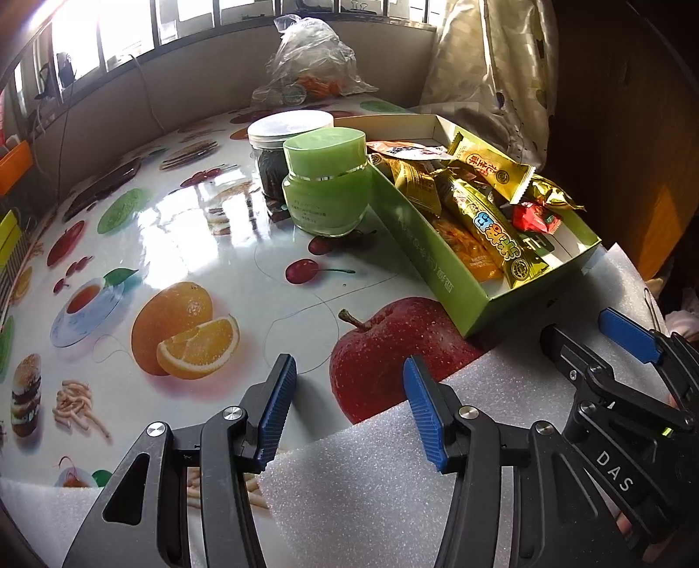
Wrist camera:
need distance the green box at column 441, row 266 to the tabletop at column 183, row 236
19.3 centimetres
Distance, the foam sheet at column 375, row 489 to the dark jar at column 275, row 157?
21.2 centimetres
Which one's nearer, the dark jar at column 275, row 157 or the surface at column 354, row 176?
The surface at column 354, row 176
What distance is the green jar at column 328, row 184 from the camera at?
14.5 centimetres
